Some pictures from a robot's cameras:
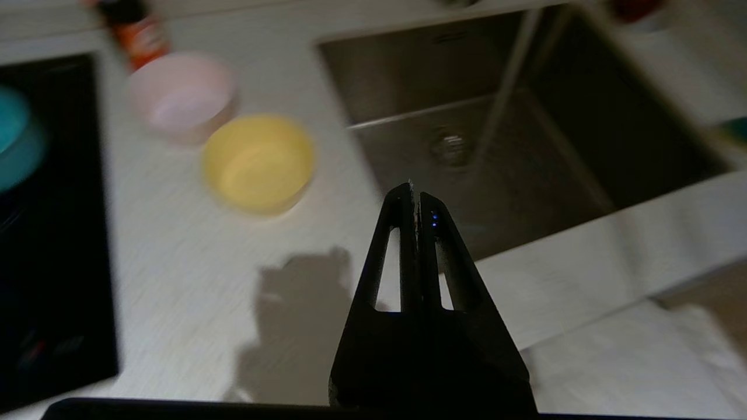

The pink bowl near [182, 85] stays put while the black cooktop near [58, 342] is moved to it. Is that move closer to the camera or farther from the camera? farther
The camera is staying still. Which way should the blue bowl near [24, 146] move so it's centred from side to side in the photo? right
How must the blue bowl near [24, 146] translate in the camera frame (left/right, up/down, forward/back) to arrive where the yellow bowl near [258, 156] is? 247 mm right, 4 mm down and 53 mm forward
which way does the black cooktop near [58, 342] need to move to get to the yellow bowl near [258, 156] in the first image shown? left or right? right
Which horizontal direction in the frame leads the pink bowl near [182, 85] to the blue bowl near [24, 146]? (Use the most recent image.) left
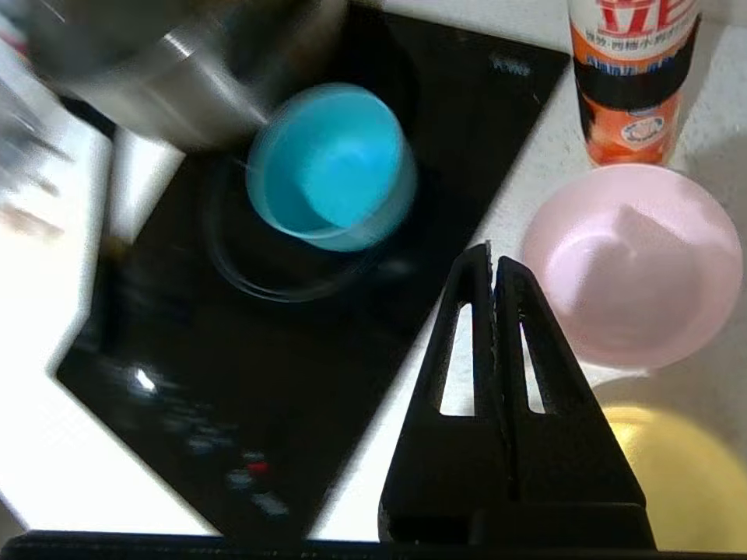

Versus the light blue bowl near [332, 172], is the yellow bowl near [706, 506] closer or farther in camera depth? closer
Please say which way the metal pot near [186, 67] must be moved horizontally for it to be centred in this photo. right
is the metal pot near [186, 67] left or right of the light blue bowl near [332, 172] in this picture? left
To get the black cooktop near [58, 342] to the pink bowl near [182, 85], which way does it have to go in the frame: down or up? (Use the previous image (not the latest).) up
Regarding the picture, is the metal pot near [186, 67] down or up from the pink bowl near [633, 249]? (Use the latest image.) up
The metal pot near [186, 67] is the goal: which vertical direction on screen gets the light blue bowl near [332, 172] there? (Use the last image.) up
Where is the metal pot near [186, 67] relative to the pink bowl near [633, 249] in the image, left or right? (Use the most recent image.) left
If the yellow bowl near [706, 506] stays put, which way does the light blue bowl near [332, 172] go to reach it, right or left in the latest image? right
